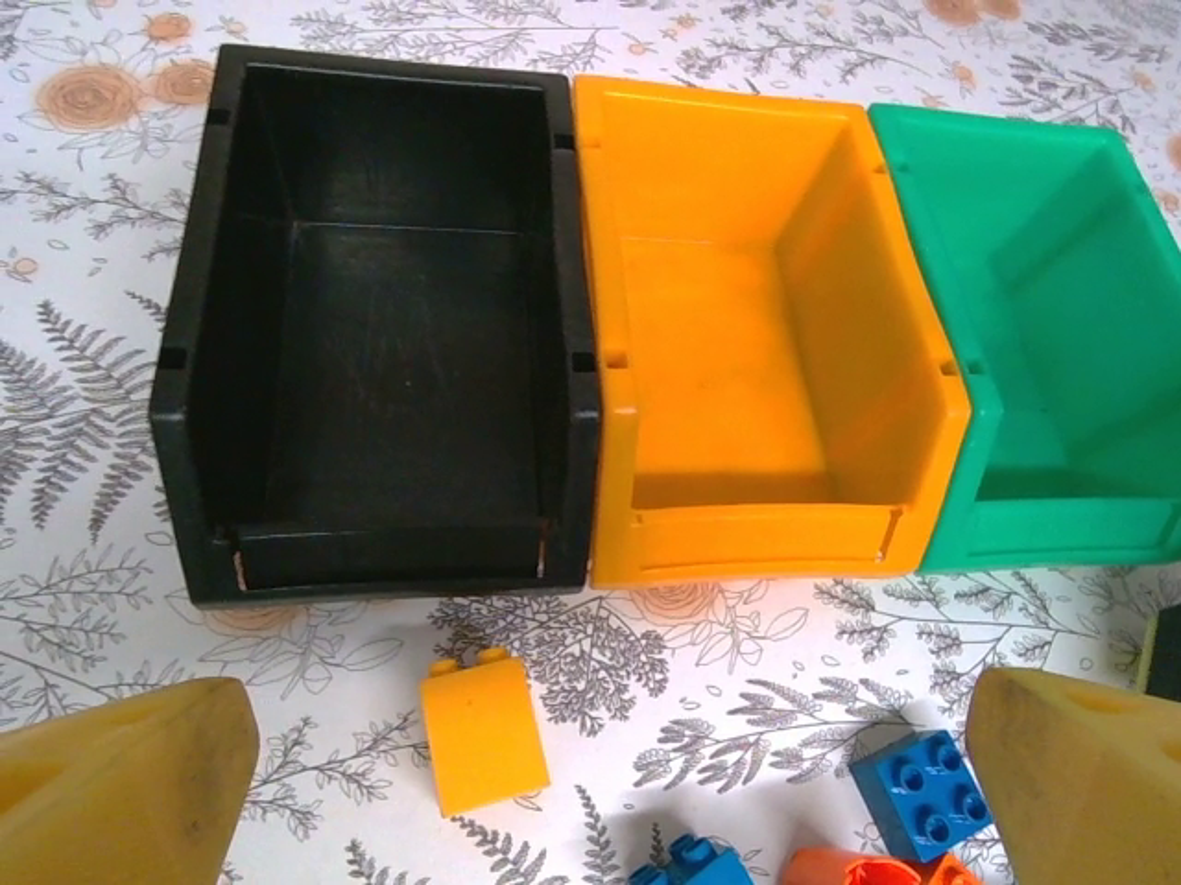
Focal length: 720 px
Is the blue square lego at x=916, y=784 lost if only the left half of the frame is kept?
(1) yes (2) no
1

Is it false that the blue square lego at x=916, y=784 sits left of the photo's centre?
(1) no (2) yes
2

